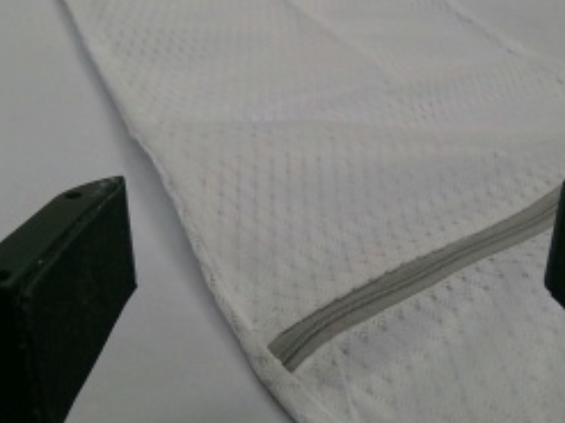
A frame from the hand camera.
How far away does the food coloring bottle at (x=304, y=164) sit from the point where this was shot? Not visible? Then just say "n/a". n/a
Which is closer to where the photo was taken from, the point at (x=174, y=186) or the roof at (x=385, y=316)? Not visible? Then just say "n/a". n/a
